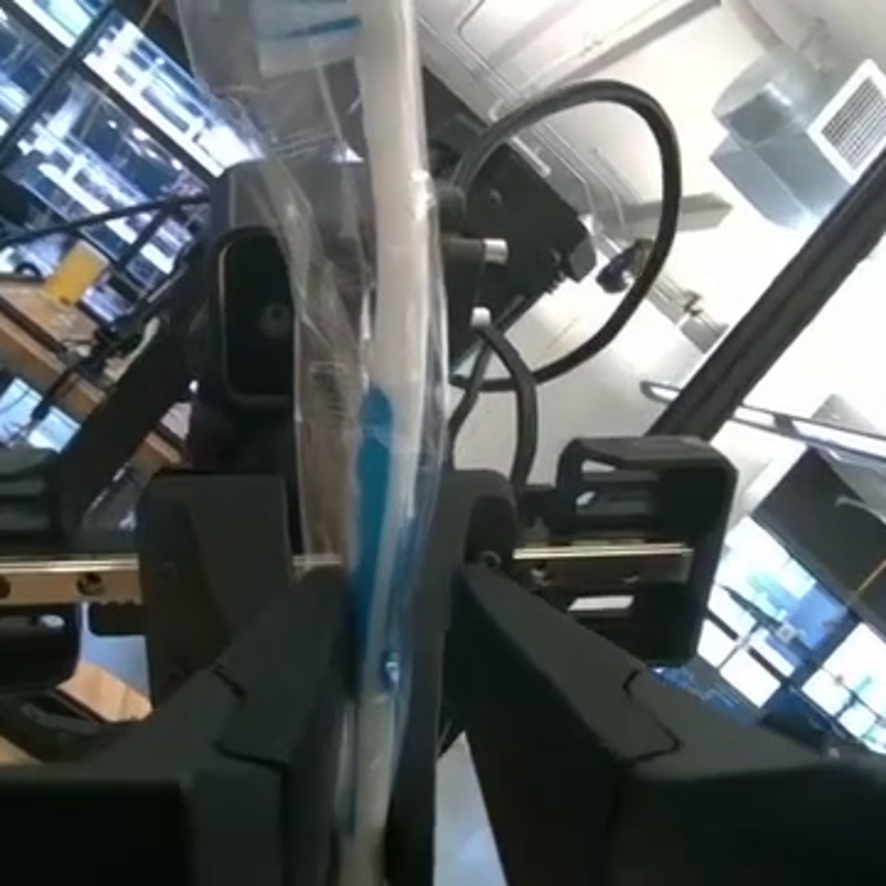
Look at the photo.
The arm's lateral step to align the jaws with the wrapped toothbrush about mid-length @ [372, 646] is 5 mm to the left.
